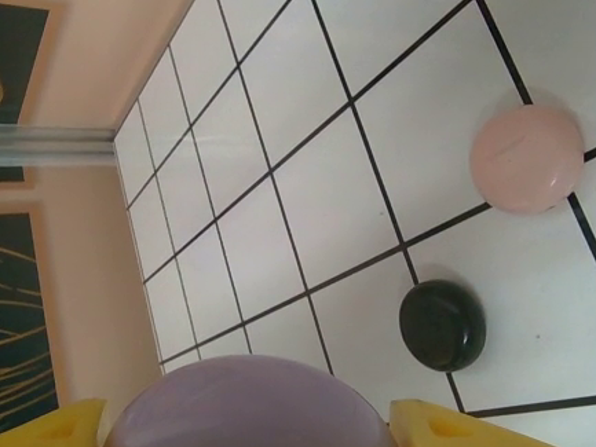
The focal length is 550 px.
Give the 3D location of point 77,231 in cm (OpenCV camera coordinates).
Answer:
(-29.5, 1.1, 70.3)

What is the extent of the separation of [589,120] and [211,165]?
332mm

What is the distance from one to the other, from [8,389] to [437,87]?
0.56 metres

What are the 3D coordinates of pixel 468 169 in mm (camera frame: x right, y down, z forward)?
(88, -28, 294)

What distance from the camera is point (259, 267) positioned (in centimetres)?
45.3

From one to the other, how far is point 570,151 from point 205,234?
349 millimetres

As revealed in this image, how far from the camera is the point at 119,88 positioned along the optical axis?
670 mm

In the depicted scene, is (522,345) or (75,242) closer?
(522,345)

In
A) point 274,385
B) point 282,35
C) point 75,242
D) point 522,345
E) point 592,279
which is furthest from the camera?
point 75,242

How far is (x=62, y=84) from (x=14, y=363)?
0.34 metres

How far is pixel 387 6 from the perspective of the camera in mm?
329

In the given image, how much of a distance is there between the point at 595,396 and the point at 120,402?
549 mm

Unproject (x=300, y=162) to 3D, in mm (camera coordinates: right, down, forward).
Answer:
(1, -44, 403)

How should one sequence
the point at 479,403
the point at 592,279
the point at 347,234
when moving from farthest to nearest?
the point at 347,234
the point at 479,403
the point at 592,279

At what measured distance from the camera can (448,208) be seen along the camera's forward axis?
0.31 meters

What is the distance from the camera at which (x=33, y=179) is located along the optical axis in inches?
27.42

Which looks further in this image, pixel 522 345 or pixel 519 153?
pixel 522 345

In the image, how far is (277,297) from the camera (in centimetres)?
43.6

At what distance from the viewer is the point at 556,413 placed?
0.27 metres

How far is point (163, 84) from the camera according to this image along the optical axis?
22.64 inches

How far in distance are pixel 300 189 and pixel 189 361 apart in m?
0.27

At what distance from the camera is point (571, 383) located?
259 millimetres

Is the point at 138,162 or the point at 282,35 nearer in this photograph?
the point at 282,35
